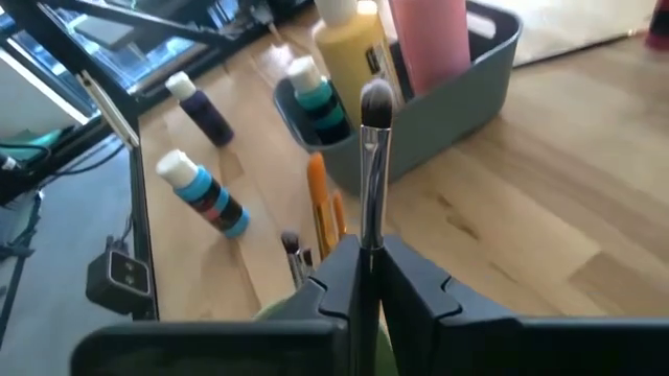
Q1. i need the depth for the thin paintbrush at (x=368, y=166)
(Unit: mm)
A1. The thin paintbrush at (x=368, y=166) has a depth from the camera of 86 mm.

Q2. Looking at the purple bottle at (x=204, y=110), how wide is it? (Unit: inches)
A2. The span of the purple bottle at (x=204, y=110) from edge to edge is 1.3 in.

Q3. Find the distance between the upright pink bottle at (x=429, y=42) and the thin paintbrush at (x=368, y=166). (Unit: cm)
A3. The thin paintbrush at (x=368, y=166) lies at a distance from the upright pink bottle at (x=429, y=42) of about 20.6 cm.

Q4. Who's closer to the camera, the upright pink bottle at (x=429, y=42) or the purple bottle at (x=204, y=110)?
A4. Checking the upright pink bottle at (x=429, y=42) against the purple bottle at (x=204, y=110), the one with less depth is the upright pink bottle.

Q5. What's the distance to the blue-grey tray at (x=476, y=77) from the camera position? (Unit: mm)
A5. The z-distance from the camera to the blue-grey tray at (x=476, y=77) is 260 mm.

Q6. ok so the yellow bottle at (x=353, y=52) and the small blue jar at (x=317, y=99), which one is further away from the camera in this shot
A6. For the yellow bottle at (x=353, y=52) versus the small blue jar at (x=317, y=99), the deeper object is the small blue jar.

